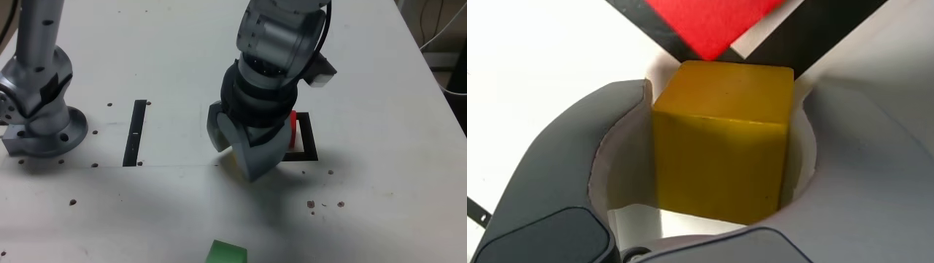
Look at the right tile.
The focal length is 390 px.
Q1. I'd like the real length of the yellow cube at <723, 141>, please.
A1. Best guess, 5.4 cm.

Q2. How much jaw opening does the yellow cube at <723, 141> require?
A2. Close to 3.7 cm.

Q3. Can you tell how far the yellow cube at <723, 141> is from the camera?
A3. Depth: 10.8 cm.

